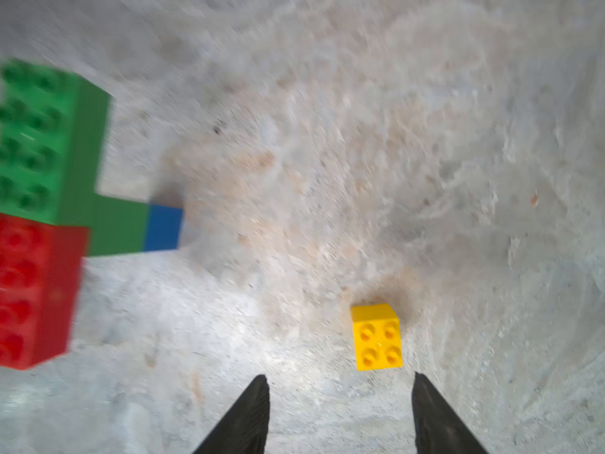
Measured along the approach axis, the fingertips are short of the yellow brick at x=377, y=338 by 6.7 cm.
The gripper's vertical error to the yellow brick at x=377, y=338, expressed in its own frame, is 4.6 cm down.
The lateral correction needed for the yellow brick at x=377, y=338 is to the right.
